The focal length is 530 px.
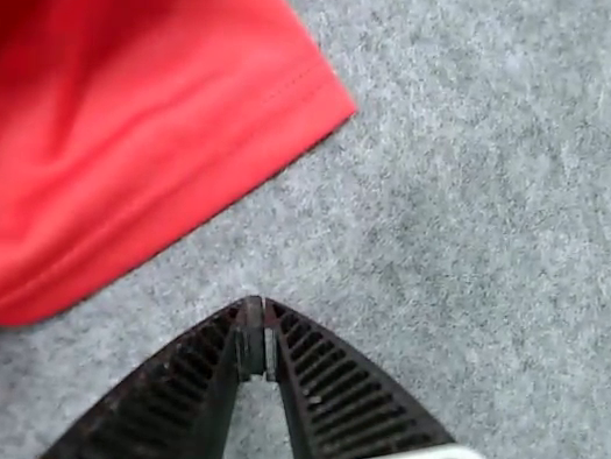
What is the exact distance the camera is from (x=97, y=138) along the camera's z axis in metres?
0.134

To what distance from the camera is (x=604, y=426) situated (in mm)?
208

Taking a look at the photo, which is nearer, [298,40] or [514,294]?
[298,40]

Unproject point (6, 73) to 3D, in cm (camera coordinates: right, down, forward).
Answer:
(-7.2, -3.7, 12.4)

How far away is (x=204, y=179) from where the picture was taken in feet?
0.473

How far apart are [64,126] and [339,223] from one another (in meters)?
0.082

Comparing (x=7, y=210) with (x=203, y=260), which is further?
(x=203, y=260)

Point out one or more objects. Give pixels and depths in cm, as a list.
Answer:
- red shirt (76, 127): 13.3 cm

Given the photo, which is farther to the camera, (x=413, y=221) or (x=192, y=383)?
(x=413, y=221)

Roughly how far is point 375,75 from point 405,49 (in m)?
0.014

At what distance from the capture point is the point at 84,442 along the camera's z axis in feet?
0.267

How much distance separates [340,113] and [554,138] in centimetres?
8.6

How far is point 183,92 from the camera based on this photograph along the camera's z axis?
0.468 feet

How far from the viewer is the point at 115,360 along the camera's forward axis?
0.141m

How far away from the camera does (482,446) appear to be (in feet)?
0.610

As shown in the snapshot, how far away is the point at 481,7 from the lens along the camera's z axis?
18.4cm

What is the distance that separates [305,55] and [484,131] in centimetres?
6.9

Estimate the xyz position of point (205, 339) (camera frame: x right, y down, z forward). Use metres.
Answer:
(-0.022, 0.024, 0.115)
